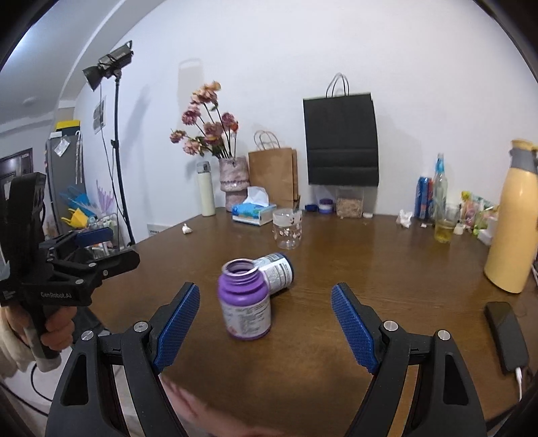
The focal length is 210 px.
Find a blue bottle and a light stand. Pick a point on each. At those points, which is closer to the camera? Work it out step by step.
Blue bottle: pixel (277, 270), depth ≈ 31.5 cm
Light stand: pixel (116, 126), depth ≈ 77.9 cm
Compare the depths: 31.5 < 77.9
Closer: blue bottle
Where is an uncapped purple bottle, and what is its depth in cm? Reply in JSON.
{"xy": [244, 299], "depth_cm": 22.3}
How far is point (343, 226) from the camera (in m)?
0.626
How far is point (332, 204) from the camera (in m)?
0.793
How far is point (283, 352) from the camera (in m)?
0.222
